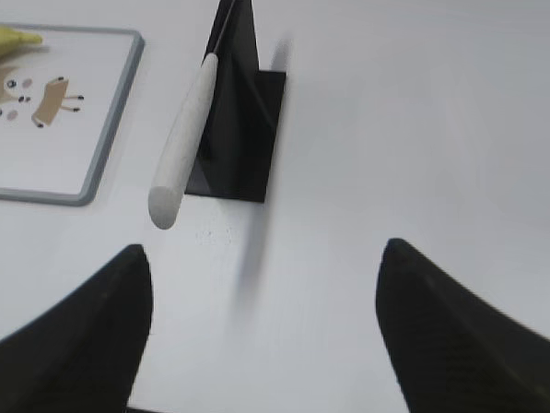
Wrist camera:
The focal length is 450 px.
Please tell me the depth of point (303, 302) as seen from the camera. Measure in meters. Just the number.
0.38

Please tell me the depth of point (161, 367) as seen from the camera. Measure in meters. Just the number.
0.37

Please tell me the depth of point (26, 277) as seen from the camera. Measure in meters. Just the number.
0.40

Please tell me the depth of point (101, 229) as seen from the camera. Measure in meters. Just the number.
0.42

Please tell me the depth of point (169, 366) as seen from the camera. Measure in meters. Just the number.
0.37

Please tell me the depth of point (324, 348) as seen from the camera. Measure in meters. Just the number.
0.37

